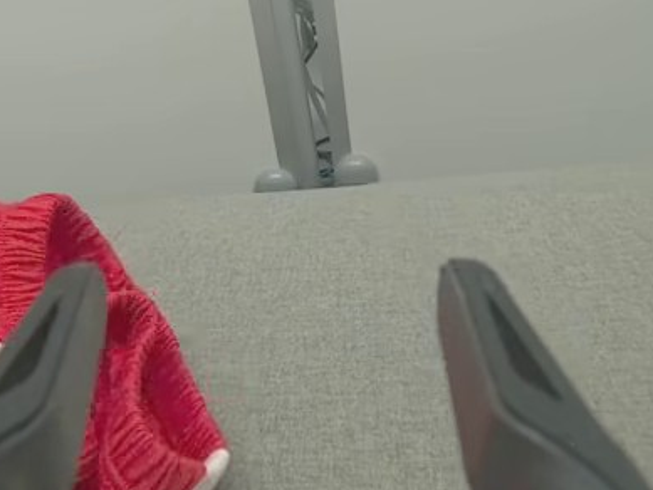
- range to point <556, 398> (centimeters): 9.3
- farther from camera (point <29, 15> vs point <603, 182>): point <29, 15>
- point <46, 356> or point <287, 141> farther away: point <287, 141>
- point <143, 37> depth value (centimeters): 69.6
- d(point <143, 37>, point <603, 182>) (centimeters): 42.8
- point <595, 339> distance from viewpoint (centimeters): 30.3
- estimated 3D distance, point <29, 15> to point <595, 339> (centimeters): 57.3
